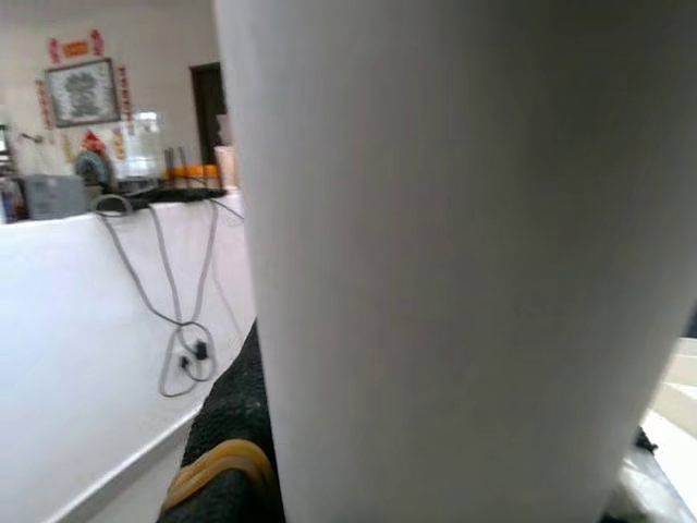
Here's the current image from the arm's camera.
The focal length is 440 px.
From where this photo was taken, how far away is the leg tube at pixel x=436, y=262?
around 4.5 centimetres
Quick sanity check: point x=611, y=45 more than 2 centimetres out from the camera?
yes
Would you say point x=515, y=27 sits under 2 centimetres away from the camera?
no
